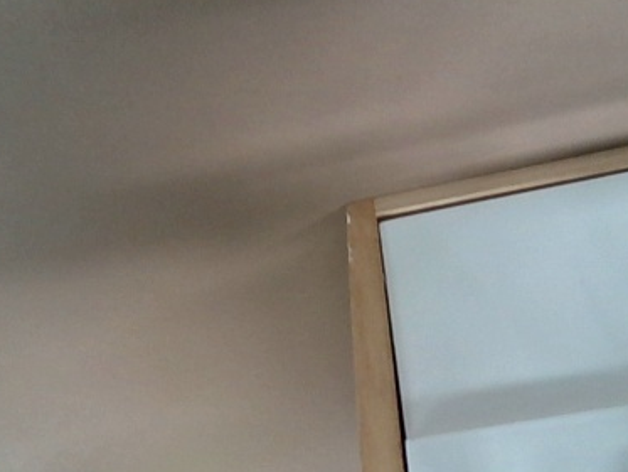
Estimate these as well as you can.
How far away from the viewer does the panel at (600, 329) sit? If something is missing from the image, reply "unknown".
The scene depth at the panel at (600, 329) is 19.3 cm.
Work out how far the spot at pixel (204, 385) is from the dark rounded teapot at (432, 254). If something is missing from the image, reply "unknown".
unknown
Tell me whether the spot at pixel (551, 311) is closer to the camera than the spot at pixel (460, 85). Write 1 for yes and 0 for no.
1
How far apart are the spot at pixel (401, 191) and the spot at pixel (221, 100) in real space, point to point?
Going straight from the spot at pixel (401, 191) to the spot at pixel (221, 100) covers 8.0 cm.
